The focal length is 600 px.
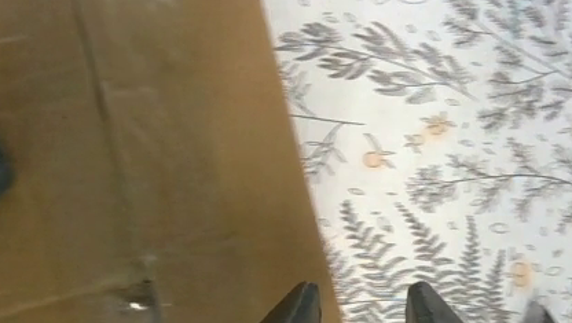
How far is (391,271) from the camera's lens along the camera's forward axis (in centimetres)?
30.0

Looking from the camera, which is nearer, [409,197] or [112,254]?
[112,254]

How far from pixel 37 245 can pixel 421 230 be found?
8.05 inches

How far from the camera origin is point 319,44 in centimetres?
30.6

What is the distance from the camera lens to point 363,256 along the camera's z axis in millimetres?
297

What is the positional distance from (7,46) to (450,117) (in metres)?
0.23

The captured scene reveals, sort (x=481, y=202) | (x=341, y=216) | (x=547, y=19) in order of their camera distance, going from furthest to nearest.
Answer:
(x=547, y=19) → (x=481, y=202) → (x=341, y=216)

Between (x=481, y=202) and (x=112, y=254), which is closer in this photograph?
(x=112, y=254)

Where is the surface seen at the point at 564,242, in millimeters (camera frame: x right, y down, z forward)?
(163, 47, 328)

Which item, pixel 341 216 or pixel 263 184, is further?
pixel 341 216

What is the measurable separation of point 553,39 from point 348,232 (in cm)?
17.3

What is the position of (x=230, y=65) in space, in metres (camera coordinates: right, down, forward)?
(-0.014, -0.026, 0.168)

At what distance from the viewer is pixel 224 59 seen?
0.549ft

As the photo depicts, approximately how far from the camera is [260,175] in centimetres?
16.6

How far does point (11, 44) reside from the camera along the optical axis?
15.5 centimetres

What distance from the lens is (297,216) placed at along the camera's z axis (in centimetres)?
16.7

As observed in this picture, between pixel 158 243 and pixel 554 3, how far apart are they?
0.967 ft

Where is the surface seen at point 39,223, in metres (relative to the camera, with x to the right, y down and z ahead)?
(-0.059, 0.015, 0.151)

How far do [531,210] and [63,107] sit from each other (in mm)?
261

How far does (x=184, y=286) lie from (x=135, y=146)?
0.123ft

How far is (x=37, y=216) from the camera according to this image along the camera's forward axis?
15.1 cm

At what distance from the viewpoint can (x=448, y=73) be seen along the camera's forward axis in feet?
1.06

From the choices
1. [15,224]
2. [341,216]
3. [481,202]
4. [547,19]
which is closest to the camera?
[15,224]
